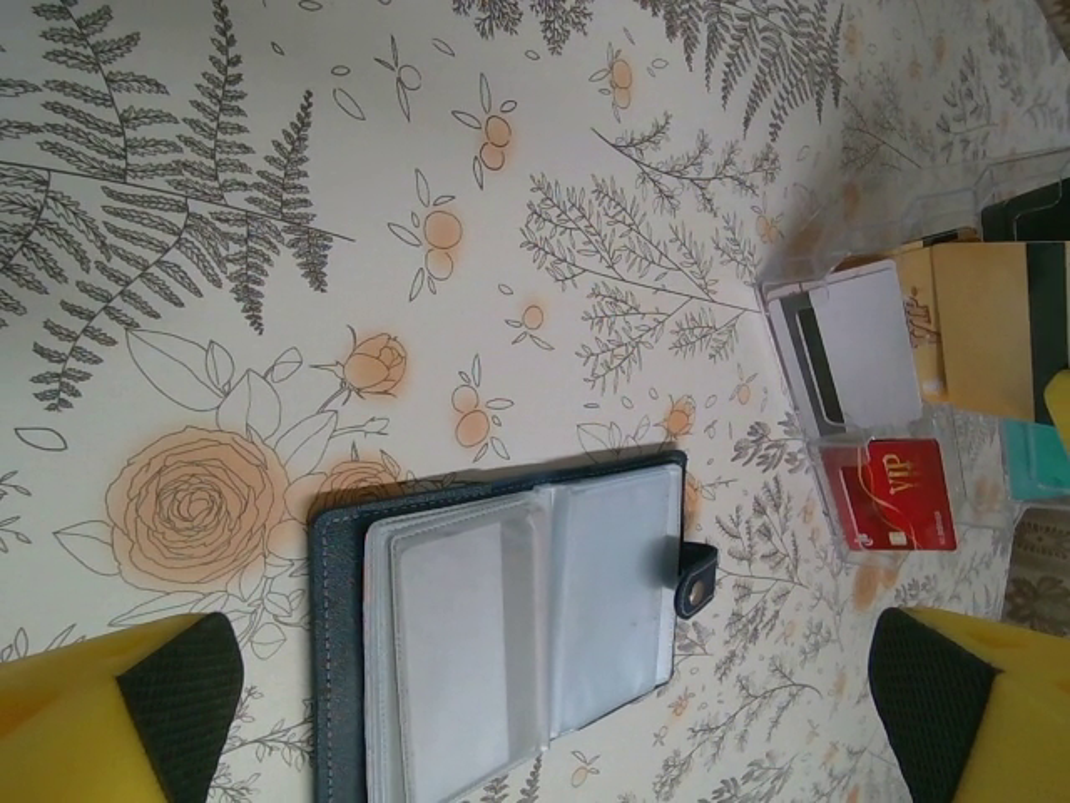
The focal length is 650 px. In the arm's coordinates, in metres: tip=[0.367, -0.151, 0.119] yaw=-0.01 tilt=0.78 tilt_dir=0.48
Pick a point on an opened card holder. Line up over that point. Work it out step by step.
Opened card holder: at (504, 636)
Spot straight below the gripper: (291, 502)
Offset right in the image ≈ 0.063 m
Offset up in the image ≈ -0.055 m
Image right, in the arm's axes = (cos(yaw), sin(yaw)) = (cos(-0.01), sin(-0.01)) = (1.000, -0.010)
Image up, in the arm's axes = (-sin(yaw), cos(yaw)) = (0.010, 1.000)
Move = offset right × image right + offset up × image up = 0.063 × (1.000, -0.010) + (-0.055) × (0.010, 1.000) = (0.062, -0.056) m
Goal = tip + move = (0.367, -0.151) + (0.062, -0.056) = (0.429, -0.207) m
Distance to move = √(0.062² + (-0.056)²) = 0.084 m
Already lined up (within 0.02 m)? 0.084 ≥ 0.02, so no
